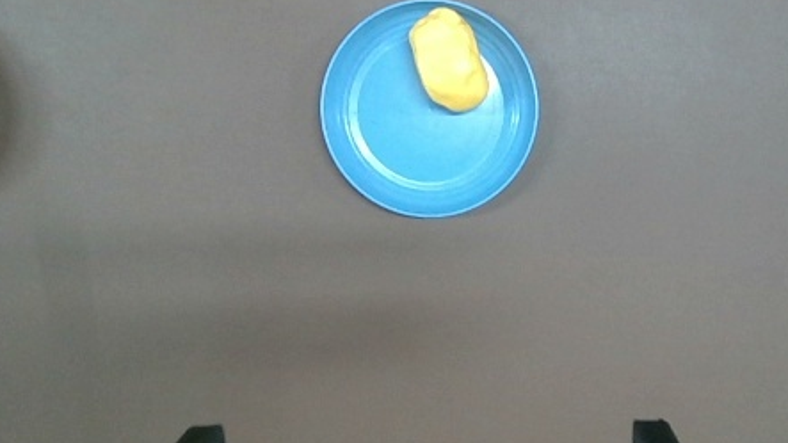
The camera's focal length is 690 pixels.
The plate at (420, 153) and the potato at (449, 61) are 4 inches apart.
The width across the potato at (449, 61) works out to 2 inches.
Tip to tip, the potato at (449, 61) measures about 4 inches.
